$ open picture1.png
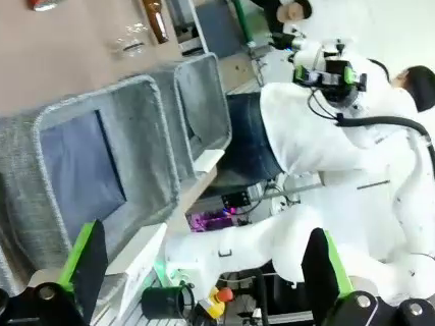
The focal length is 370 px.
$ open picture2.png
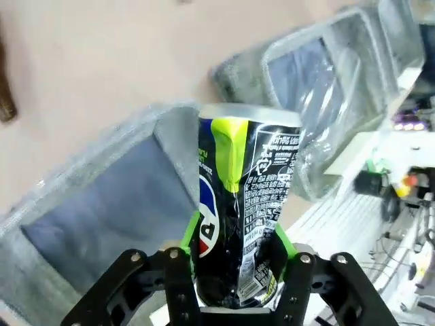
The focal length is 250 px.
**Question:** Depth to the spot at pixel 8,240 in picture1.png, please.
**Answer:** It's roughly 36.5 cm from the lens.

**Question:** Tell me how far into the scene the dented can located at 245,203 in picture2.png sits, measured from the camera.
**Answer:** It's about 10.5 cm away.

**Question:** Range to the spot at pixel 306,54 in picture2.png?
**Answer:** Maybe 39.3 cm.

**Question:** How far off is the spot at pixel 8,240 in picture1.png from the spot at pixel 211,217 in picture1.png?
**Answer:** About 191.7 cm, straight-line.

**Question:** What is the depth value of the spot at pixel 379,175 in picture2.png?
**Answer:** It's 65.6 cm away.

